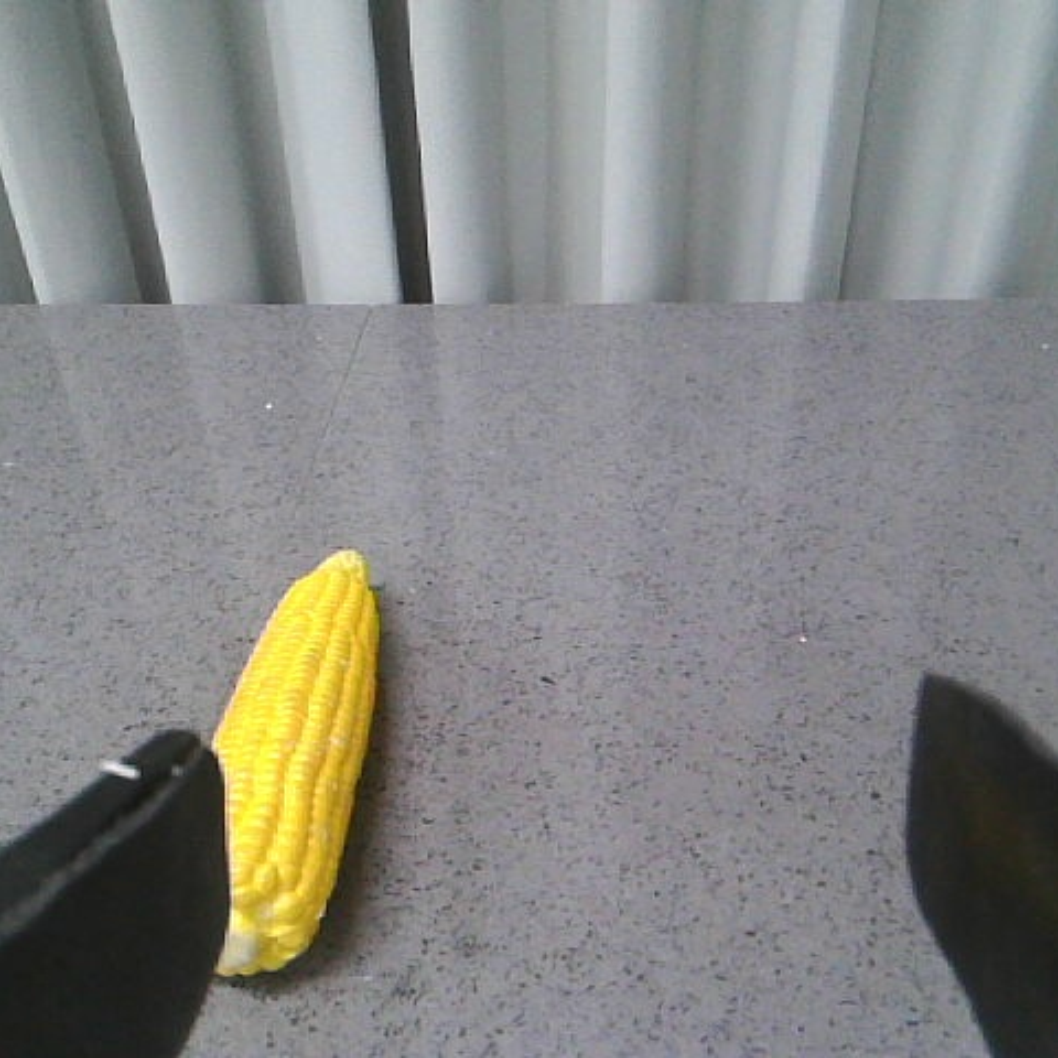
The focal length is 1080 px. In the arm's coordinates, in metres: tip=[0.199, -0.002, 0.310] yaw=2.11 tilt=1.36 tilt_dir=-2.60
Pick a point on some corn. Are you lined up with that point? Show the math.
Corn: at (292, 737)
Going straight down, the gripper lands: below the image
Offset right in the image ≈ -0.092 m
Offset up in the image ≈ 0.162 m
Image right, in the arm's axes = (cos(yaw), sin(yaw)) = (cos(2.11), sin(2.11)) = (-0.513, 0.858)
Image up, in the arm's axes = (-sin(yaw), cos(yaw)) = (-0.858, -0.513)
Move = offset right * image right + offset up * image up = -0.092 * (-0.513, 0.858) + 0.162 * (-0.858, -0.513) = (-0.092, -0.162) m
Goal = tip + move = (0.199, -0.002) + (-0.092, -0.162) = (0.107, -0.164) m
Length of the move = sqrt((-0.092)^2 + (-0.162)^2) = 0.186 m
Lined up (within 0.02 m)? 0.186 >= 0.02, so no
